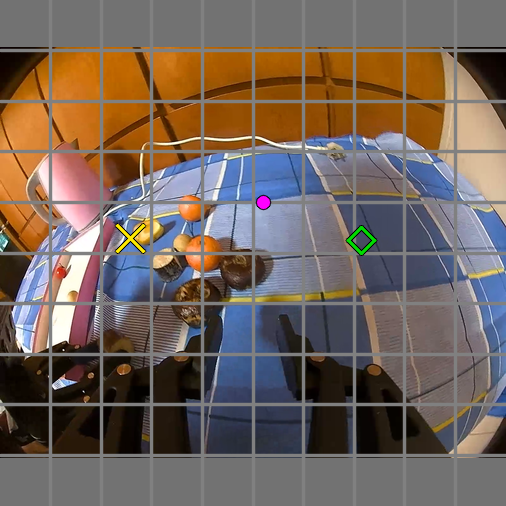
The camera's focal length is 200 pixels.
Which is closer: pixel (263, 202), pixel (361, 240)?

pixel (361, 240)

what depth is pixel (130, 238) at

about 0.273 m

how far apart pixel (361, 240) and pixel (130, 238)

about 0.332 m

